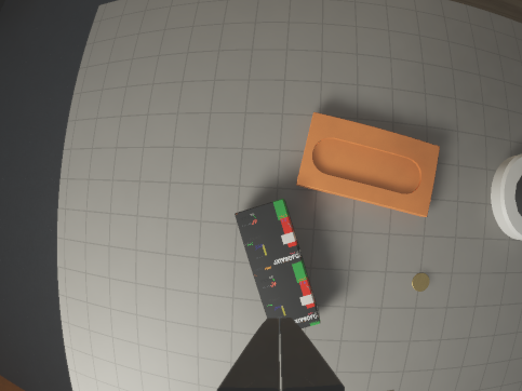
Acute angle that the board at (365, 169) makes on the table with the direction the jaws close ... 15 degrees
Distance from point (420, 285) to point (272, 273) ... 5.5 inches
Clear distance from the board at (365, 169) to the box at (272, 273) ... 0.6 inches
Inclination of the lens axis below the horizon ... 81 degrees
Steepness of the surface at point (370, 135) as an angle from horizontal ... 0 degrees
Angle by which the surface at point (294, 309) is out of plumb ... 90 degrees
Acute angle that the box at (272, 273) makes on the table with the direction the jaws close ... 74 degrees
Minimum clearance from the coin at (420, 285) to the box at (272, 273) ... 3.6 inches
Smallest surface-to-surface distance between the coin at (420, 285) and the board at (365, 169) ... 2.1 inches
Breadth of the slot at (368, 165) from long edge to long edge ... 1.3 inches
